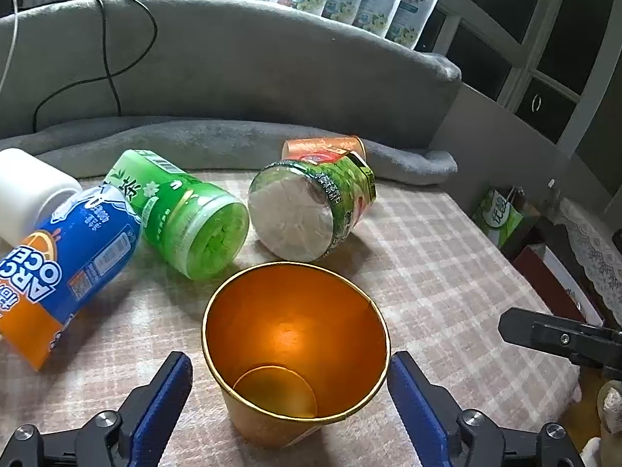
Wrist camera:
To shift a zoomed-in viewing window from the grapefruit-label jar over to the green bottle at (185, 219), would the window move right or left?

left

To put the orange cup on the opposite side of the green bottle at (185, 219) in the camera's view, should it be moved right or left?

left

